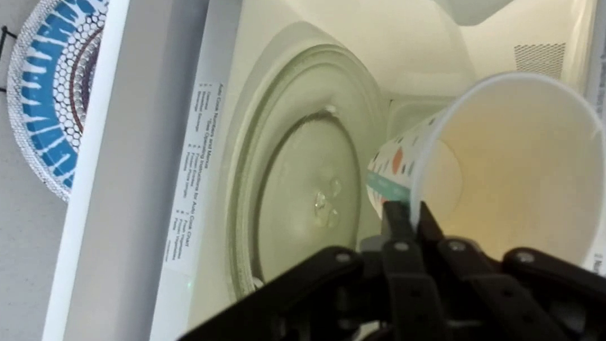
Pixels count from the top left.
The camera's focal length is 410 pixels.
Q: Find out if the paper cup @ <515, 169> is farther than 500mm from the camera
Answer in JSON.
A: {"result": false}
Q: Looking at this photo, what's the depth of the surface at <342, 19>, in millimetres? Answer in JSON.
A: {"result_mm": 351}
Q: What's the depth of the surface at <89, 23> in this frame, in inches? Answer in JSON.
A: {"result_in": 26.9}
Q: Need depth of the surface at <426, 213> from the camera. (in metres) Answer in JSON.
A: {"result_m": 0.150}
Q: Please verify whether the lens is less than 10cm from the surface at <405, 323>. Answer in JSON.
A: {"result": true}
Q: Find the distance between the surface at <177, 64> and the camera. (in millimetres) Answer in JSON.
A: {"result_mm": 291}
